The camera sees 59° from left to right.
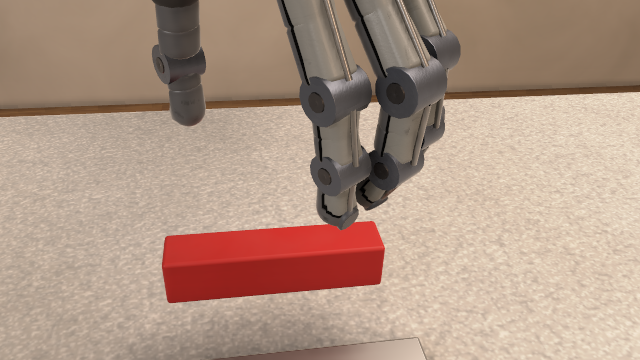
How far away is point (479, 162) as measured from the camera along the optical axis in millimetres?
486

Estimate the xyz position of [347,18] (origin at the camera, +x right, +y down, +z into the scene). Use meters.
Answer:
(0.107, -0.631, 2.203)

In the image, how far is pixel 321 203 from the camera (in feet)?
0.616

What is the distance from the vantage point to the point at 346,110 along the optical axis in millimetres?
165

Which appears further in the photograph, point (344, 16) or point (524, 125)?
point (344, 16)

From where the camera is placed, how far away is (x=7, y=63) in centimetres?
208.9

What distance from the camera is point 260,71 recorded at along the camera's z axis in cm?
226.4

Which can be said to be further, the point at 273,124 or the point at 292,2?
the point at 273,124

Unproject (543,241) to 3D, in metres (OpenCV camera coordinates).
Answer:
(0.158, 0.043, 0.398)

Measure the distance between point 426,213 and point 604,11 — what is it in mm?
2356

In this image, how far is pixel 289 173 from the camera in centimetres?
46.1

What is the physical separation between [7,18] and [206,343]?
2.099 m

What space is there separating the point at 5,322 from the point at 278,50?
1.999 metres

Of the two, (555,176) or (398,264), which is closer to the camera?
(398,264)

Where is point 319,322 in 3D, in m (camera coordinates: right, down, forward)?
(0.000, 0.083, 0.327)

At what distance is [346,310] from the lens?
336 mm

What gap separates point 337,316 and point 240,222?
0.363 feet

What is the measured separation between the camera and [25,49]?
2072 millimetres

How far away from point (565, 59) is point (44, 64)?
7.000 ft

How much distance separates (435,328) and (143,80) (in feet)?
6.833

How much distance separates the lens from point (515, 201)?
1.438ft

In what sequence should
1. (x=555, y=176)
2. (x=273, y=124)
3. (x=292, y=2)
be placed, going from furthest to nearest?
(x=273, y=124), (x=555, y=176), (x=292, y=2)

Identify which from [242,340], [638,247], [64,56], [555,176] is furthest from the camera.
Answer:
[64,56]
